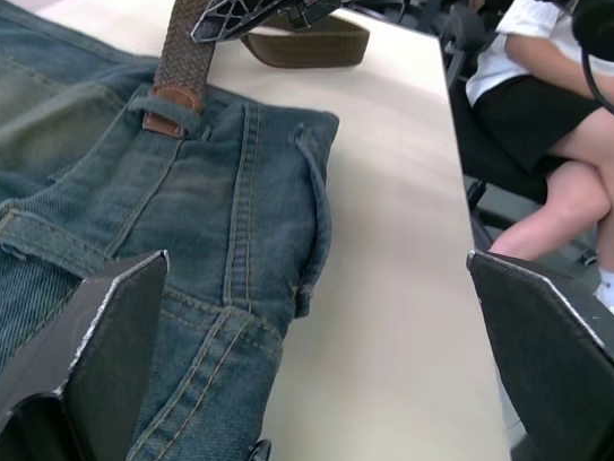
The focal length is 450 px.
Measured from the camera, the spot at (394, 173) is 34 cm away.
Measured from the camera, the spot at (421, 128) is 41 cm away.
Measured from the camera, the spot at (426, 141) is 39 cm away.
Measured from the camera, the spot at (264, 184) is 26 cm away.
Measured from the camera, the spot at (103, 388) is 6 cm away.
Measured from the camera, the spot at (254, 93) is 38 cm away.
